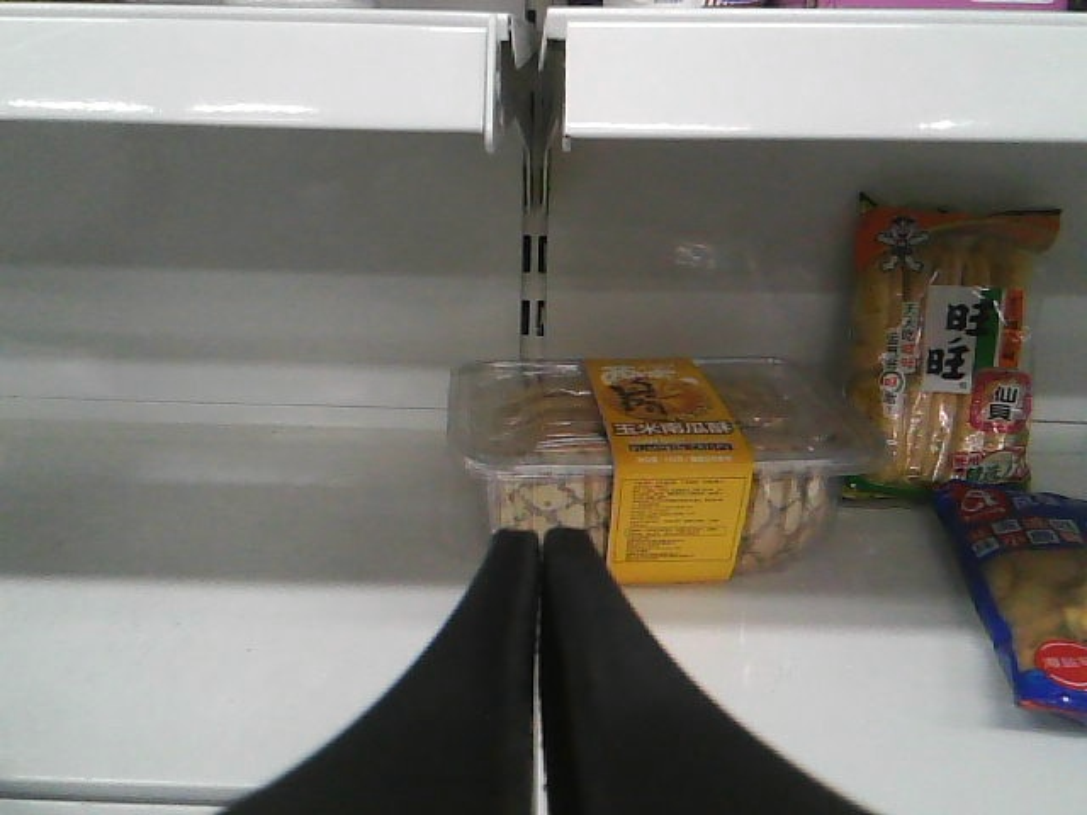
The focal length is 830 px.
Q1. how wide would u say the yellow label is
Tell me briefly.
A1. About 74 mm across.

